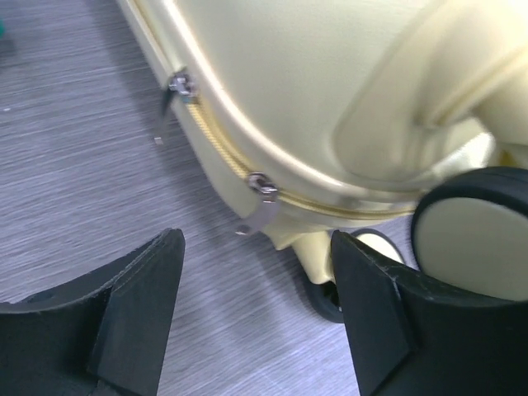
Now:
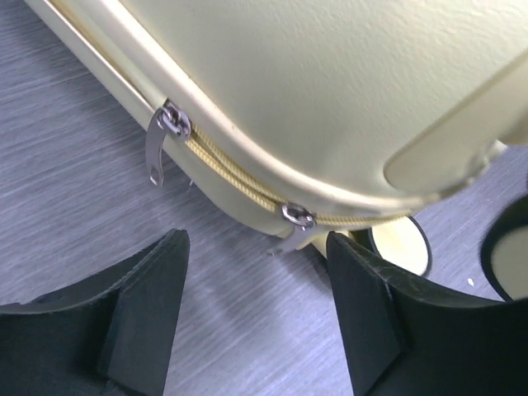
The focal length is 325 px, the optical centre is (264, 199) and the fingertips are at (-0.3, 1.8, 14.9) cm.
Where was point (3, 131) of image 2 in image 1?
[81, 103]
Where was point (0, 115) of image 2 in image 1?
[81, 90]
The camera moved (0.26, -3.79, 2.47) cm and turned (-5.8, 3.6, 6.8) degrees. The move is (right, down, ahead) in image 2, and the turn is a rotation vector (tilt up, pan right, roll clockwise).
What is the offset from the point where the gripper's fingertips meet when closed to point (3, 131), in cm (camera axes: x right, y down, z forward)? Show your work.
Same point in image 1: (81, 103)
Lens distortion: small
Without the rotation = (81, 103) rotated by (5.8, -3.6, -6.8) degrees = (33, 87)
Shift in y = 87 - 131 = -44 px
Pixels from centre = 87 - 199 = -112 px
Depth = (focal length * move down - pixels from centre * move ahead) / shift = (325 * (-3.79) - (-112) * 2.47) / (-44) = (-1231.75 - (-276.64)) / (-44) = -955.11 / (-44) = 21.7 cm
Right of the camera ≈ -17.7 cm
Down from the camera ≈ -4.6 cm
Offset = (right, down, depth) - fingertips = (-17.7, -4.6, 21.7) - (-0.3, 1.8, 14.9) = (-17.4, -6.4, 6.8) cm
Would closing now pinch that exact spot? no
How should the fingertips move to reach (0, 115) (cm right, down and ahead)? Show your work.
Same point in image 1: (81, 90)
Lens distortion: small
Without the rotation = (81, 90) rotated by (5.8, -3.6, -6.8) degrees = (31, 73)
Shift in y = 73 - 115 = -42 px
Pixels from centre = 73 - 199 = -126 px
Depth = (focal length * move down - pixels from centre * move ahead) / shift = (325 * (-3.79) - (-126) * 2.47) / (-42) = (-1231.75 - (-311.22)) / (-42) = -920.53 / (-42) = 21.9 cm
Right of the camera ≈ -18.1 cm
Down from the camera ≈ -5.8 cm
Offset = (right, down, depth) - fingertips = (-18.1, -5.8, 21.9) - (-0.3, 1.8, 14.9) = (-17.8, -7.6, 7.0) cm
Would closing now pinch that exact spot? no
